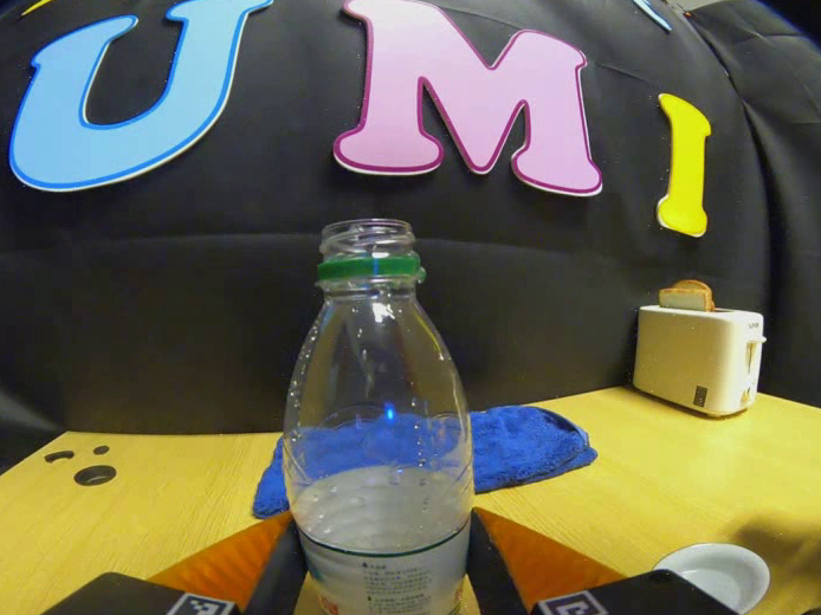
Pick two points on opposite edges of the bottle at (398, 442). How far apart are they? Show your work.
Real size ≈ 5.0 cm
Endpoints: (282, 449), (471, 438)
Size in the image = √((471 − 282)² + (449 − 438)²) = 189 px
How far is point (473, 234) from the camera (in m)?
0.389
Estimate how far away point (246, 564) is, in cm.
8.6
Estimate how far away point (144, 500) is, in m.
0.274
